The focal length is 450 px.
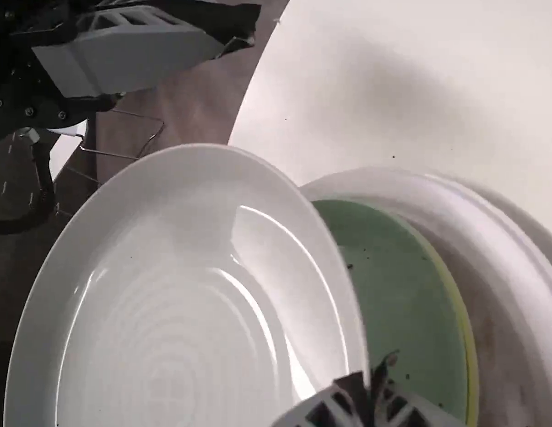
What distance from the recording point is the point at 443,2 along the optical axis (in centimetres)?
25.8

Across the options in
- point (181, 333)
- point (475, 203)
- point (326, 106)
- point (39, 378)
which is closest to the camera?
point (475, 203)

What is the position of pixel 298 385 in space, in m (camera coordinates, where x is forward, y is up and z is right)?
(0.151, -0.059, 0.006)

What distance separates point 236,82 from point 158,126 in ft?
2.610

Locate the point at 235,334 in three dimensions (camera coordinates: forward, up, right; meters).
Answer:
(0.175, -0.047, -0.017)

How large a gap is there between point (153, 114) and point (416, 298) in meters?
3.197

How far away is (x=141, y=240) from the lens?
219mm

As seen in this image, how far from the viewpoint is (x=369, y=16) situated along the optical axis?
308mm

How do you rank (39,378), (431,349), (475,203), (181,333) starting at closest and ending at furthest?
1. (431,349)
2. (475,203)
3. (181,333)
4. (39,378)

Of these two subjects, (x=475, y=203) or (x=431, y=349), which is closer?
(x=431, y=349)

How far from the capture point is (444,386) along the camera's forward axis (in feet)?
0.431

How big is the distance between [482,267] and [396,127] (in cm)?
11.5

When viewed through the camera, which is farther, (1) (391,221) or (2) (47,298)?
(2) (47,298)

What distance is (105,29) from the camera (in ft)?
0.566

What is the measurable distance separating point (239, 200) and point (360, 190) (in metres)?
0.063

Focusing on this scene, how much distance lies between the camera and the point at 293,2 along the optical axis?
16.04 inches

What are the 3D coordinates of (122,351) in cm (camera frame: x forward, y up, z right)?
(21.0, -6.3, -7.3)

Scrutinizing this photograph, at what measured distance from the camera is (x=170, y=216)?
0.209 m

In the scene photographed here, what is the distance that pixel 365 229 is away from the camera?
174 mm

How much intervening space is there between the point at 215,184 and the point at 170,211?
0.098 feet

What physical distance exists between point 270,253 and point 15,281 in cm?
233.9

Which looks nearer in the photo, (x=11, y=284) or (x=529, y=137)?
(x=529, y=137)

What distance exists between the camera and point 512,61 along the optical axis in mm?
202
